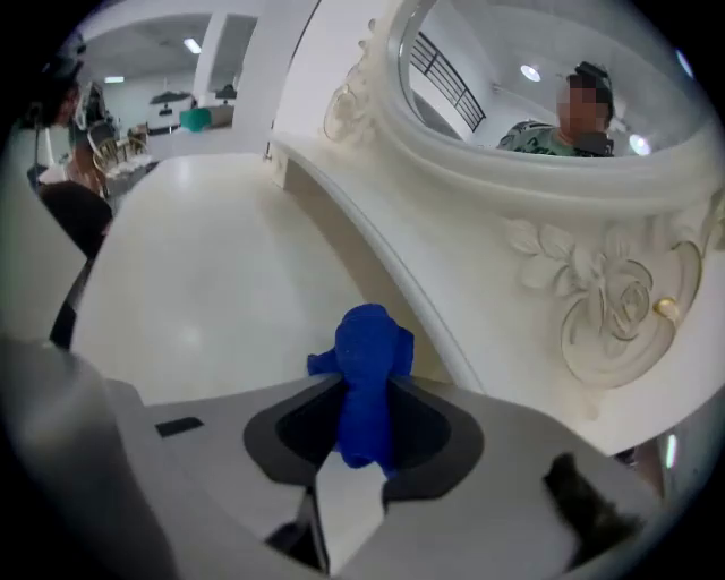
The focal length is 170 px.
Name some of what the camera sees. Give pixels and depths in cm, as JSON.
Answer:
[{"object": "bunched blue cloth", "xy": [366, 360], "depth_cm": 10.0}]

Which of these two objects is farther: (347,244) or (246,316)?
(347,244)

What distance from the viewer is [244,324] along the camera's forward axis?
0.131 metres

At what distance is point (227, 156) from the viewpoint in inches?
12.71

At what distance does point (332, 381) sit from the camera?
9.0cm

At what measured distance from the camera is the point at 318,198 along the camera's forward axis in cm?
31.8

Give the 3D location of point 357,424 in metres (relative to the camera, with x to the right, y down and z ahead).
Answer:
(-0.004, 0.078, 0.084)

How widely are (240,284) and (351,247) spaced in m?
0.160

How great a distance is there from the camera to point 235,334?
12.3cm

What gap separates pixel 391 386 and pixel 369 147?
1.094 feet

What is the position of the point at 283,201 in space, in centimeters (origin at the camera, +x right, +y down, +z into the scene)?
(-14.6, -15.9, 27.1)

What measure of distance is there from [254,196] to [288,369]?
0.959 ft

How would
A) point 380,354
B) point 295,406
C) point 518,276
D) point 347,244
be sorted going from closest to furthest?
point 295,406, point 380,354, point 518,276, point 347,244

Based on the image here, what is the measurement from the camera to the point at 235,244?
0.580 feet

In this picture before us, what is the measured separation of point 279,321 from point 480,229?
0.223m

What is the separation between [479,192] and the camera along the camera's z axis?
0.142 metres

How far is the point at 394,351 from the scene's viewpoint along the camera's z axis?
4.28 inches

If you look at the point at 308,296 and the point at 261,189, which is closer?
the point at 308,296
